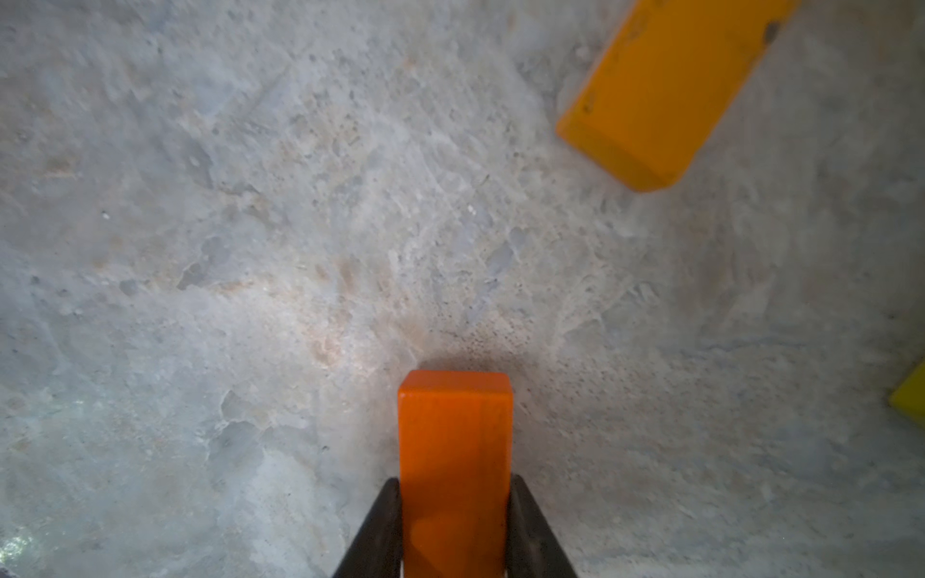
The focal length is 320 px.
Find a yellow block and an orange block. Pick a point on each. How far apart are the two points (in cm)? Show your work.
Yellow block: at (679, 59), depth ≈ 7.0 cm
Orange block: at (454, 406), depth ≈ 7.9 cm
Difference in the image plane ≈ 8.8 cm
Depth difference = 7.9 - 7.0 = 0.9 cm
Straight-line distance = sqrt(difference in the image plane^2 + depth difference^2) = sqrt(8.8^2 + 0.9^2) = 8.8 cm
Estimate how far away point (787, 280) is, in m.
0.090
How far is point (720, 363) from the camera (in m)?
0.095
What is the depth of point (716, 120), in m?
0.072
